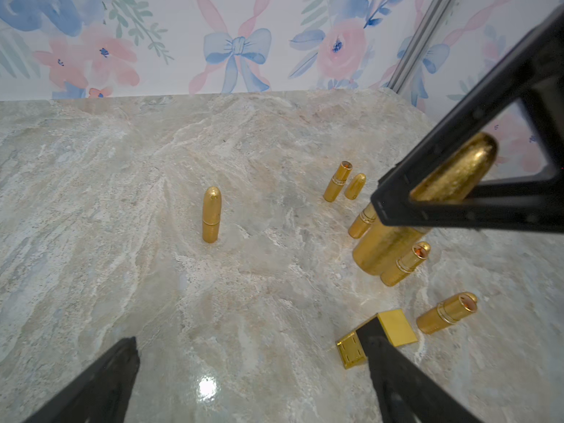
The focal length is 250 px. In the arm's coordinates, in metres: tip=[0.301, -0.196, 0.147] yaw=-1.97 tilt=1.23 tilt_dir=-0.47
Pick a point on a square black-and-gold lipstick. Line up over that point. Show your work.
Square black-and-gold lipstick: at (397, 326)
Going straight down, the gripper lands at: (225, 400)
Offset right in the picture ~ 0.119 m
Offset up in the picture ~ 0.035 m
Picture right, in the arm's axes = (cos(yaw), sin(yaw)) = (cos(-1.97), sin(-1.97)) = (-0.389, -0.921)
Picture up, in the arm's axes = (-sin(yaw), cos(yaw)) = (0.921, -0.389)
Move = offset right * picture right + offset up * picture up = 0.119 * (-0.389, -0.921) + 0.035 * (0.921, -0.389) = (-0.014, -0.123) m
New position = tip + move = (0.301, -0.196) + (-0.014, -0.123) = (0.287, -0.319) m
Distance to move = sqrt((-0.014)**2 + (-0.123)**2) = 0.124 m
Lined up to begin with (within 0.02 m)? 0.124 >= 0.02, so no
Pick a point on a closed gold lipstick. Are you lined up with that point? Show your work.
Closed gold lipstick: at (210, 220)
Going straight down, the gripper lands at: (225, 400)
Offset right in the picture ~ -0.028 m
Offset up in the picture ~ 0.139 m
Picture right, in the arm's axes = (cos(yaw), sin(yaw)) = (cos(-1.97), sin(-1.97)) = (-0.389, -0.921)
Picture up, in the arm's axes = (-sin(yaw), cos(yaw)) = (0.921, -0.389)
Move = offset right * picture right + offset up * picture up = -0.028 * (-0.389, -0.921) + 0.139 * (0.921, -0.389) = (0.139, -0.028) m
New position = tip + move = (0.301, -0.196) + (0.139, -0.028) = (0.440, -0.224) m
Distance to move = sqrt(0.139**2 + (-0.028)**2) = 0.142 m
Lined up (within 0.02 m)? 0.142 >= 0.02, so no
